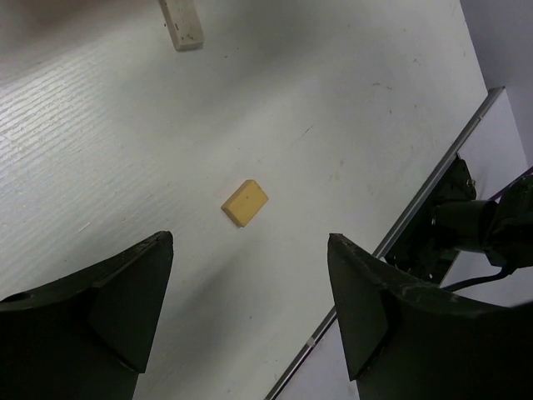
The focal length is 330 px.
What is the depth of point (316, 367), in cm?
31.1
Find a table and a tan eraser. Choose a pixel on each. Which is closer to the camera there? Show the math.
Table: at (100, 150), depth ≈ 20.8 cm
Tan eraser: at (244, 202), depth ≈ 25.3 cm
Depths: 20.8 < 25.3
Closer to the camera: table
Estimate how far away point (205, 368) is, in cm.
25.1
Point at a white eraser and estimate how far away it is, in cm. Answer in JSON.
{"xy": [181, 25], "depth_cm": 22.4}
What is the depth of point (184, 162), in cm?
23.9
